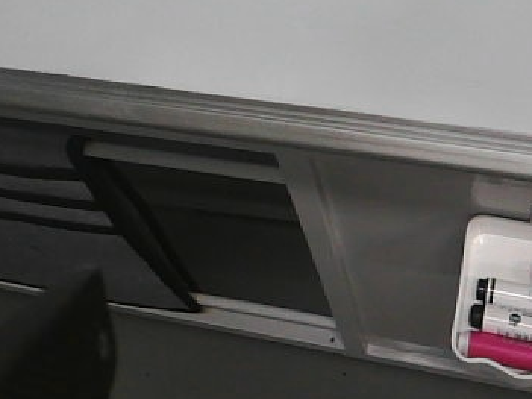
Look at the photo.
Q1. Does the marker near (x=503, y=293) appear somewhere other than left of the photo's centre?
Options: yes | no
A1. yes

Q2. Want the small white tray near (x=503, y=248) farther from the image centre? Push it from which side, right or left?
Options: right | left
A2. left

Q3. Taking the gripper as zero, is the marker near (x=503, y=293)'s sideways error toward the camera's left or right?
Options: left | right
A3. right

